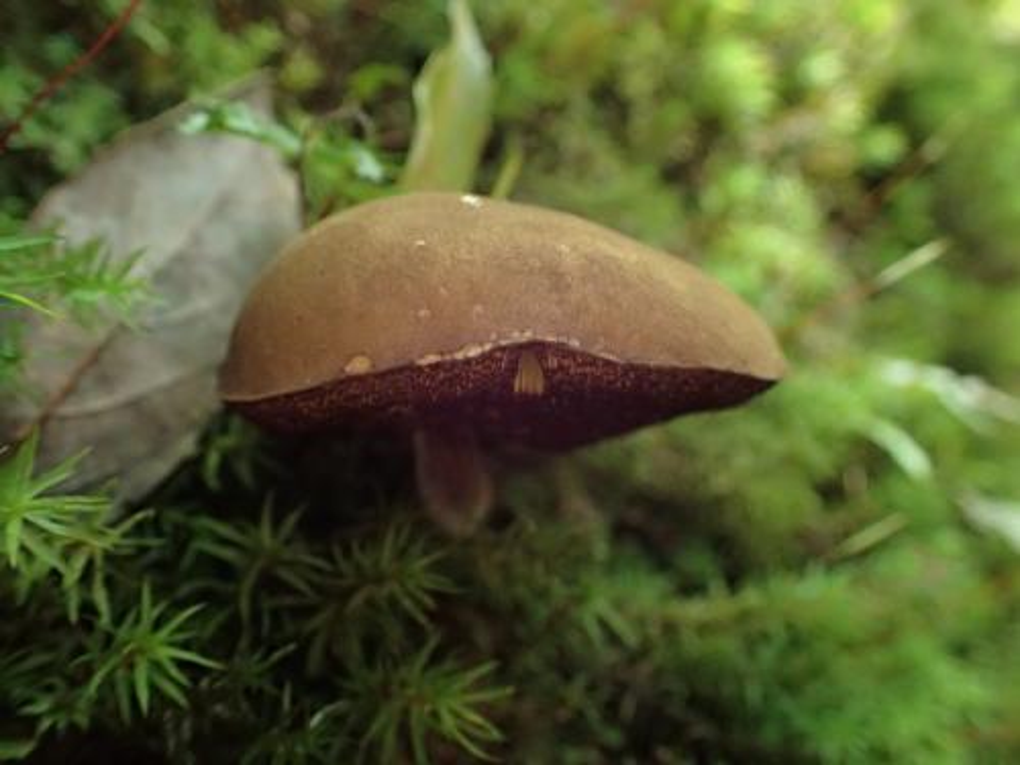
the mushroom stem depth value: 19 cm.
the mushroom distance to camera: 14 cm.
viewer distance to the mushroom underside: 16 cm.
